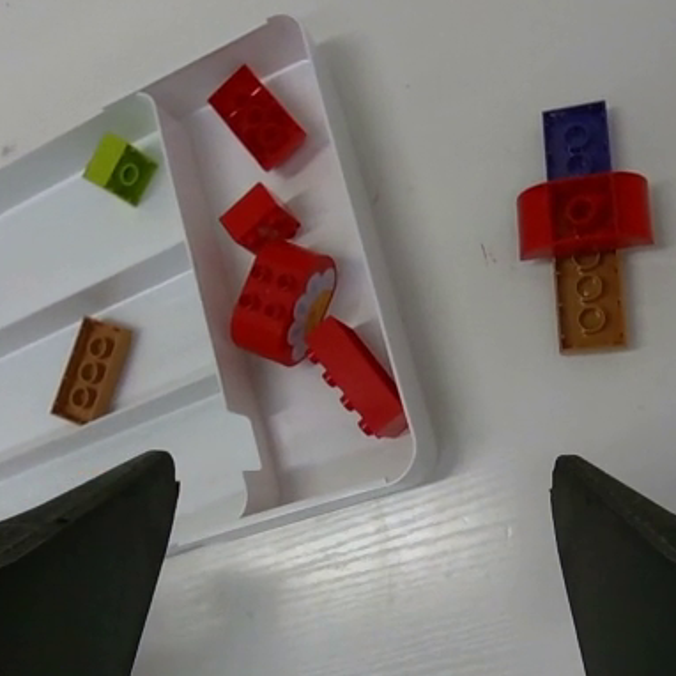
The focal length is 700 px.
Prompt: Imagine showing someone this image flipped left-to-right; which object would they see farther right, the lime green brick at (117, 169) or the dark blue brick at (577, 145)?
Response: The lime green brick.

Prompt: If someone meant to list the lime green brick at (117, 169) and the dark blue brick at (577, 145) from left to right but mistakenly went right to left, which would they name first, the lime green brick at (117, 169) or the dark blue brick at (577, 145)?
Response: The dark blue brick.

